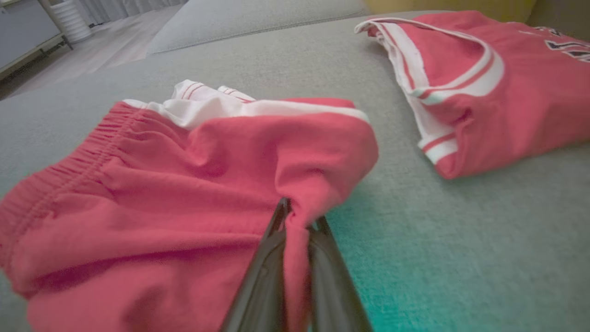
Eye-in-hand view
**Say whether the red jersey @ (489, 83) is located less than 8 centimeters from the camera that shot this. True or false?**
False

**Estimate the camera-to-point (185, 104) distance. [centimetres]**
It's roughly 12.8 centimeters from the lens.

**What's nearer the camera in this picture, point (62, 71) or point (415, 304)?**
Looks like point (415, 304).

